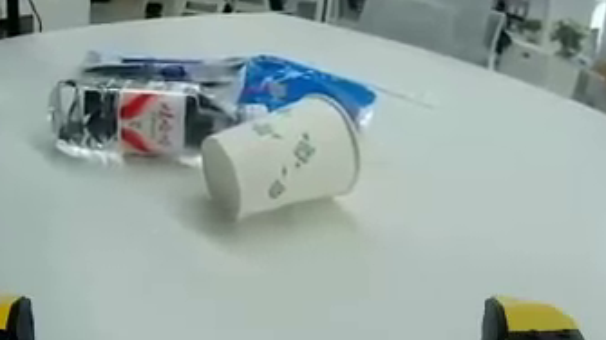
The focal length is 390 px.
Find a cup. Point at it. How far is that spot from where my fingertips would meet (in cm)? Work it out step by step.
Where the fingertips would meet: at (282, 290), depth ≈ 12.8 cm
Cup: at (281, 156), depth ≈ 22.0 cm
Ahead = object depth - fingertip depth = 22.0 - 12.8 = 9.2 cm
Right of the fingertips ≈ 0.6 cm
Down from the fingertips ≈ -4.2 cm
Straight-line distance = √(ahead² + right² + down²) = √(9.2² + 0.6² + (-4.2)²) = 10.1 cm
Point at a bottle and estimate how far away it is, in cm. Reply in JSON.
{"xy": [127, 118], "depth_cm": 27.5}
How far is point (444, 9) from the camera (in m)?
1.128
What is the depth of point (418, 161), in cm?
34.6
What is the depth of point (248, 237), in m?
0.227
